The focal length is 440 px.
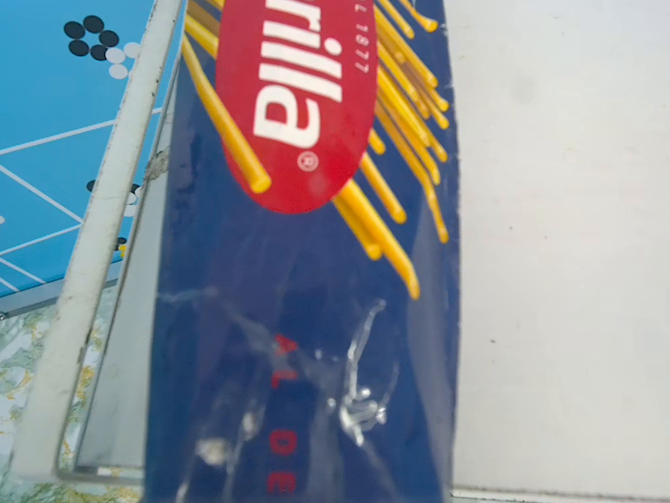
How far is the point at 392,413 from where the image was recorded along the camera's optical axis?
0.067 metres

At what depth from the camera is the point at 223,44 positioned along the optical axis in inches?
3.35

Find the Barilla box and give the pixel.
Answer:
(304, 303)

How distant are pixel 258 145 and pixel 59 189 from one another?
0.440 metres

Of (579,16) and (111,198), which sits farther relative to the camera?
(579,16)

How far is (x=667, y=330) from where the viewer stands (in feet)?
0.410

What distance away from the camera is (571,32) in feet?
0.549

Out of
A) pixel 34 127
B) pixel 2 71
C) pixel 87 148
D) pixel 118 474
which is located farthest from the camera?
pixel 87 148

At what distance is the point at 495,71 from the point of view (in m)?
0.163

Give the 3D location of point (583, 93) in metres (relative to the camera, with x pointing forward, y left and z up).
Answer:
(0.156, -0.084, 0.051)

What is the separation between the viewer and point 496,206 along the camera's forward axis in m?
0.142

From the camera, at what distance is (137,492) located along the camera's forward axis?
431 millimetres

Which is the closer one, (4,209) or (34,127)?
(34,127)

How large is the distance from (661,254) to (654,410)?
0.130 ft

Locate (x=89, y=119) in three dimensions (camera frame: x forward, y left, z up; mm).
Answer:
(367, 219, 111)

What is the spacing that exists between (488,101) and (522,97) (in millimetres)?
12

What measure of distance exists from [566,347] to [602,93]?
8.5cm

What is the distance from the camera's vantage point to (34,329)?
50.0 centimetres
